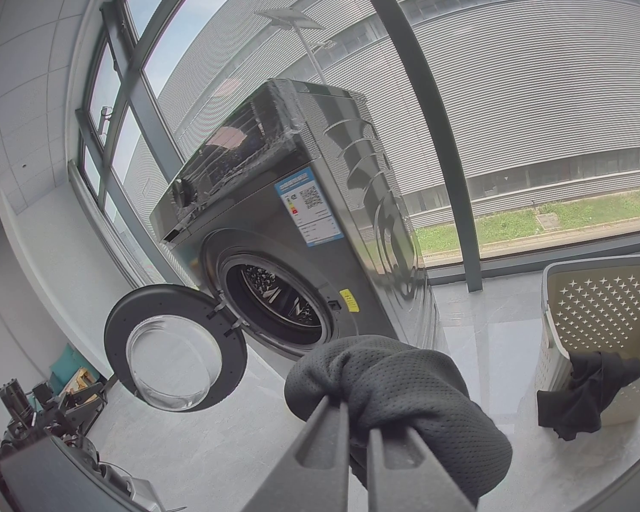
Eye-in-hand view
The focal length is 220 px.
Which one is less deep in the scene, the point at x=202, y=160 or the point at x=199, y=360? The point at x=202, y=160.
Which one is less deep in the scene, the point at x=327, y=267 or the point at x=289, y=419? The point at x=327, y=267.
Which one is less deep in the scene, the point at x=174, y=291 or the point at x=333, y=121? The point at x=333, y=121.
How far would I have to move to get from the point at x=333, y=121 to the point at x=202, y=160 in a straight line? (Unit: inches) 9.4 in.
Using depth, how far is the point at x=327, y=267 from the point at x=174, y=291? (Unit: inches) 19.0 in.
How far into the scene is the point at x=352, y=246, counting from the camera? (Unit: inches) 13.0 in.
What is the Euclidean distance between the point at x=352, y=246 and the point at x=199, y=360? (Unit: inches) 22.3 in.
